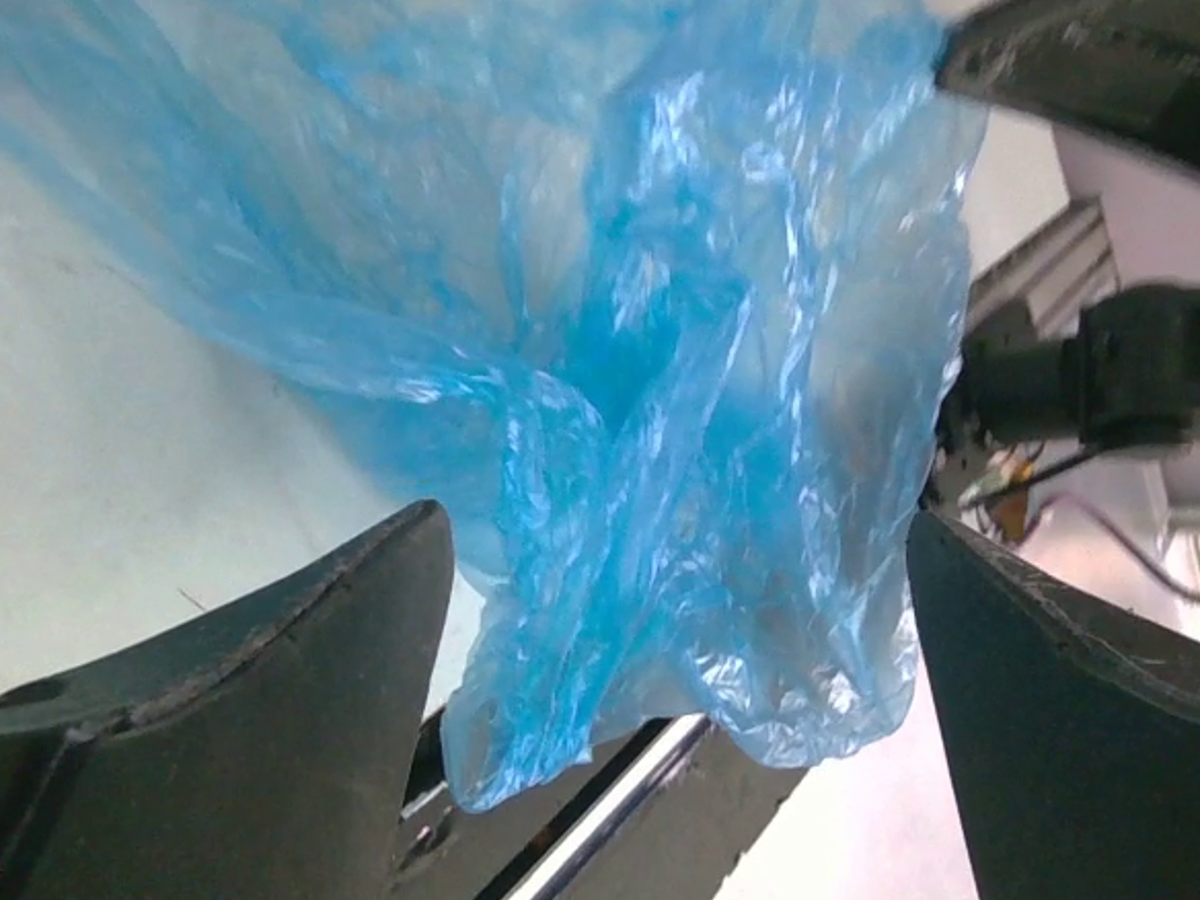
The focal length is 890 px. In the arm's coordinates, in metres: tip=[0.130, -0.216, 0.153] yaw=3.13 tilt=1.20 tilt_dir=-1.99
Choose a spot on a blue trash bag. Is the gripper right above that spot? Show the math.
Blue trash bag: at (529, 173)
Spot straight below the gripper: (308, 539)
Offset right in the picture ≈ 0.071 m
Offset up in the picture ≈ 0.133 m
Picture right, in the arm's axes = (cos(yaw), sin(yaw)) = (cos(3.13), sin(3.13)) = (-1.000, 0.012)
Picture up, in the arm's axes = (-sin(yaw), cos(yaw)) = (-0.012, -1.000)
Move = offset right × picture right + offset up × picture up = 0.071 × (-1.000, 0.012) + 0.133 × (-0.012, -1.000) = (-0.073, -0.132) m
Goal = tip + move = (0.130, -0.216) + (-0.073, -0.132) = (0.057, -0.348) m
Distance to move = √((-0.073)² + (-0.132)²) = 0.151 m
Lined up (within 0.02 m)? 0.151 ≥ 0.02, so no
